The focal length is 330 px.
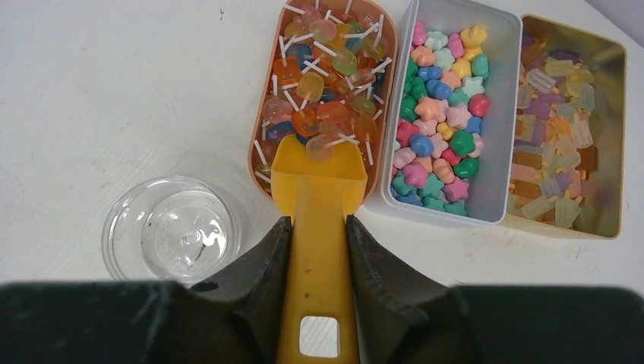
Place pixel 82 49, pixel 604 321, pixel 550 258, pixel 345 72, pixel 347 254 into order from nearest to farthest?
pixel 604 321
pixel 347 254
pixel 345 72
pixel 82 49
pixel 550 258

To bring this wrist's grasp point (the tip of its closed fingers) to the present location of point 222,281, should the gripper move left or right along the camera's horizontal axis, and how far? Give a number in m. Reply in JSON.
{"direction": "left", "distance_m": 0.023}

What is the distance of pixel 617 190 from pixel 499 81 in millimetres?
141

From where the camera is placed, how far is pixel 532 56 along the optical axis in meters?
0.324

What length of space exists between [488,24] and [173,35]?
0.286 m

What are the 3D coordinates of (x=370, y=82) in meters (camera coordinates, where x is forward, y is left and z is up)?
(0.262, -0.039, 0.082)

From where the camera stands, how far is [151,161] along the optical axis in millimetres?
276

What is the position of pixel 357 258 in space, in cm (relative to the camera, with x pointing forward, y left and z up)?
(9.7, -1.0, -2.2)

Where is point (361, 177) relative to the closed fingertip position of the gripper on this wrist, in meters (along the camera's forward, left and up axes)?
(0.028, -0.022, 0.022)

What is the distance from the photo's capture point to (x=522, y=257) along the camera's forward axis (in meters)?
0.314

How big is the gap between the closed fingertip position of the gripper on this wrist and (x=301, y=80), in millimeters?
140

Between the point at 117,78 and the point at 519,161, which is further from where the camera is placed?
the point at 519,161

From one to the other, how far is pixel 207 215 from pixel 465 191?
0.746 feet

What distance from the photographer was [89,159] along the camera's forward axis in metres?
0.268

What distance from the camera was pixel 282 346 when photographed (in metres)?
0.089

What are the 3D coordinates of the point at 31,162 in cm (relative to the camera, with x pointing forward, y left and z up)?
(26.1, 23.5, 1.8)

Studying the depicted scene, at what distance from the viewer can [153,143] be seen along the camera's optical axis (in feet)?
0.911

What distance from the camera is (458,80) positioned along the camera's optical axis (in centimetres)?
31.1

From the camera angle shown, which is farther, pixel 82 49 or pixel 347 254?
pixel 82 49

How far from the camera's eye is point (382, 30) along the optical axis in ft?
0.897

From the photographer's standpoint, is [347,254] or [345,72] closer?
[347,254]

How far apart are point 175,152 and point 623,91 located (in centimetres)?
40.9

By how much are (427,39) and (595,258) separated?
276mm

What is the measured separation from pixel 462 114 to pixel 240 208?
0.213 m

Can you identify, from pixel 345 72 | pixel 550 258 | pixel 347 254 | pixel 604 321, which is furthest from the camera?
pixel 550 258

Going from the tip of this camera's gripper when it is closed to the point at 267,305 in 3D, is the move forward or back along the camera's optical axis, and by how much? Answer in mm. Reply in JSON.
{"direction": "back", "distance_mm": 74}

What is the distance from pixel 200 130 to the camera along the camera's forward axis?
0.936 ft
